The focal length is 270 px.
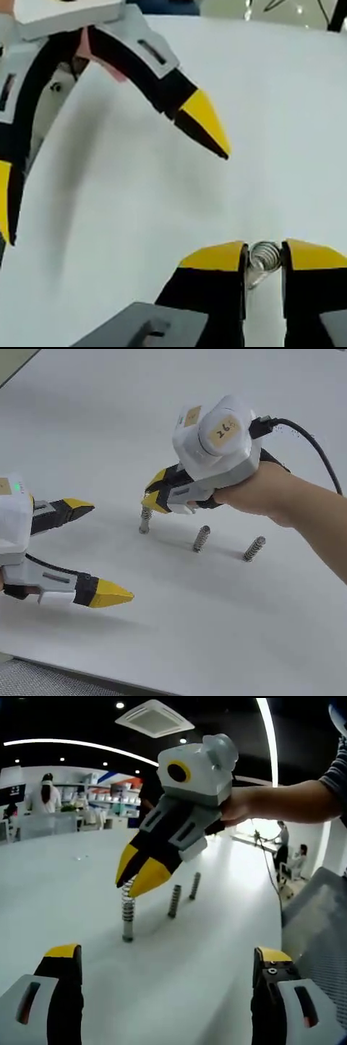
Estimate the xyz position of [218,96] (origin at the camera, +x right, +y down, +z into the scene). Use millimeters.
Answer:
(47, -83, 283)

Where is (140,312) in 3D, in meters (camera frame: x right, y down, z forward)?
(-0.011, 0.037, 0.065)

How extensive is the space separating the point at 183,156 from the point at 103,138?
8.6 cm

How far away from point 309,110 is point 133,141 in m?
0.188

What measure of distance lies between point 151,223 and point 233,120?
0.130m

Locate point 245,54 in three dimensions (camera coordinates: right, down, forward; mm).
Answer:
(90, -157, 323)

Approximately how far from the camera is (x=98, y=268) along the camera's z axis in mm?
201

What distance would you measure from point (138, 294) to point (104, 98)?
8.35 inches

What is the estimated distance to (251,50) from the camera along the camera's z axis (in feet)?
1.070

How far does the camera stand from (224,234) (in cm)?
20.4

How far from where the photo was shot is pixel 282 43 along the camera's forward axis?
13.02 inches

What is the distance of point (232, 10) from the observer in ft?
5.624

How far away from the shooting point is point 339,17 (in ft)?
1.637

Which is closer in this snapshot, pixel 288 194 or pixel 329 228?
pixel 329 228

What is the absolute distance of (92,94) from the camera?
12.07 inches

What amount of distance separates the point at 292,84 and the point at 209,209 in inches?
7.34

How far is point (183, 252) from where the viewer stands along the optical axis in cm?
20.1

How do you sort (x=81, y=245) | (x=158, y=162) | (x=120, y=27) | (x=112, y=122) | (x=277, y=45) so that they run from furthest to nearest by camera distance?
(x=277, y=45), (x=112, y=122), (x=158, y=162), (x=81, y=245), (x=120, y=27)

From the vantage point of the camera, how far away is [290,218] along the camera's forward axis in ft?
0.664

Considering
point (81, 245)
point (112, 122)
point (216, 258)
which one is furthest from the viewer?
point (112, 122)

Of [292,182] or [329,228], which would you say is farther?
[292,182]

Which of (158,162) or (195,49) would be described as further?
(195,49)

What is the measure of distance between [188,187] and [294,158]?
0.101 meters
